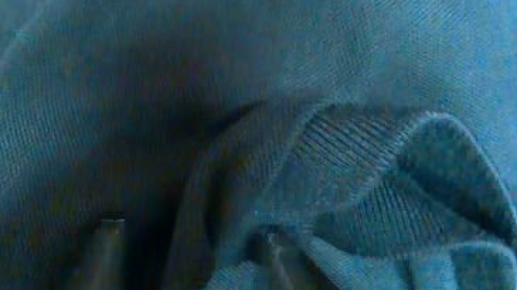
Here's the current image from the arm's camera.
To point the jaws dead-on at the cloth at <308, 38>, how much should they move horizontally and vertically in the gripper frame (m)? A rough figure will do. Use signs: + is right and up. +0.03, +0.03
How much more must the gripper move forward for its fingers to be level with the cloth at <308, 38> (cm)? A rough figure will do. 3
